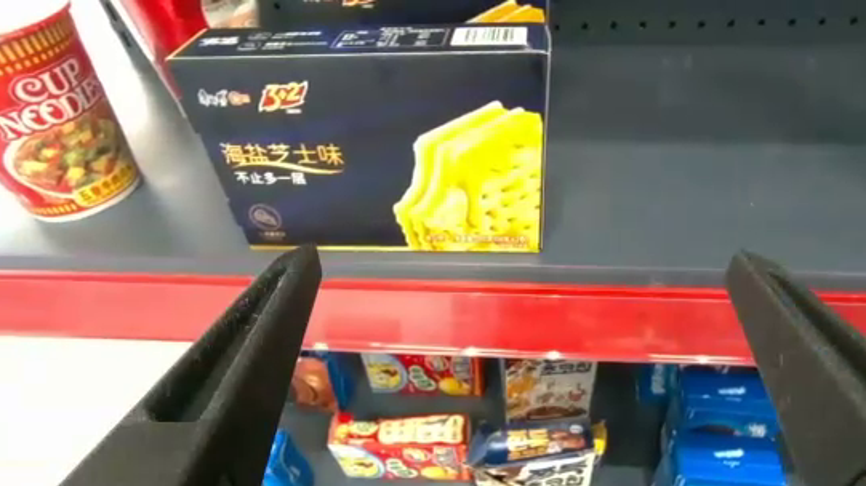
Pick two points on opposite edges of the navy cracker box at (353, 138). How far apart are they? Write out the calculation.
Actual size ≈ 15.3 cm
Opposite edges: (200, 138), (543, 138)
Size in pixels = 543 - 200 = 343 px
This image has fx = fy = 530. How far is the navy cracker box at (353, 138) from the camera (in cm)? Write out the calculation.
Distance = focal length * actual size / size in pixels = 530 * 15.3 / 343 = 23.6 cm
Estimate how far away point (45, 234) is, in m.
0.293
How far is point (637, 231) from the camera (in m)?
0.263
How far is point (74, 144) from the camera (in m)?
0.282
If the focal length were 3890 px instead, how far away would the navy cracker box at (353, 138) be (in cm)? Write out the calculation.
Distance = focal length * actual size / size in pixels = 3890 * 15.3 / 343 = 173.5 cm
